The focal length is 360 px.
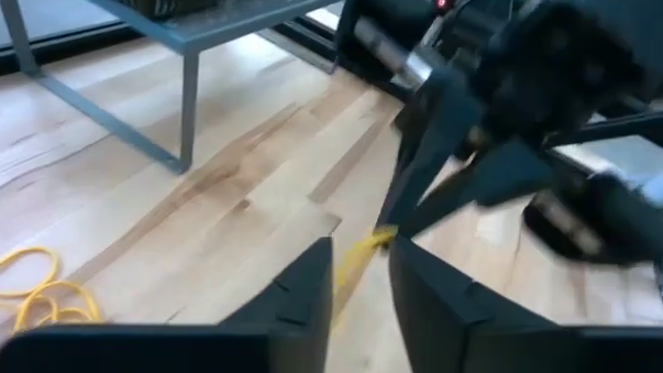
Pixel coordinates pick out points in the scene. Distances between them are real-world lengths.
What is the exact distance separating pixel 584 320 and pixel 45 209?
0.49 m

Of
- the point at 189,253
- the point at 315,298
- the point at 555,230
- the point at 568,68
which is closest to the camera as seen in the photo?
the point at 315,298

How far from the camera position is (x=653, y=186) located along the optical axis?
15.80 inches

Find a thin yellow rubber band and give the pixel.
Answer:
[382, 237]

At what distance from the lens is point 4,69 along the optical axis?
0.35 metres

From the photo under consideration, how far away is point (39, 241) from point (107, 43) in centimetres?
28.5

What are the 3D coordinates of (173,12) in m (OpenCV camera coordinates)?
(-0.114, -0.125, 0.255)

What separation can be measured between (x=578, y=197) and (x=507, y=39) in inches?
3.32

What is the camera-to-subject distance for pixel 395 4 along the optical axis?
0.17 m

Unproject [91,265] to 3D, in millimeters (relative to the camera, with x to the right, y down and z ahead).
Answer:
(-172, 57, 252)

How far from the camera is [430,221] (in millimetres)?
153

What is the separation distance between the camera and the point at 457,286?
0.07 meters

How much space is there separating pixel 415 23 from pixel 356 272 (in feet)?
0.68

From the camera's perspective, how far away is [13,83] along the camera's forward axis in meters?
0.35

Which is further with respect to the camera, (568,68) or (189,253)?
(189,253)

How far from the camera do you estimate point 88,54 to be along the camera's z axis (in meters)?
0.41

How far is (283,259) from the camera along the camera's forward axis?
0.992 feet

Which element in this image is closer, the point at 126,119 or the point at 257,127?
the point at 126,119
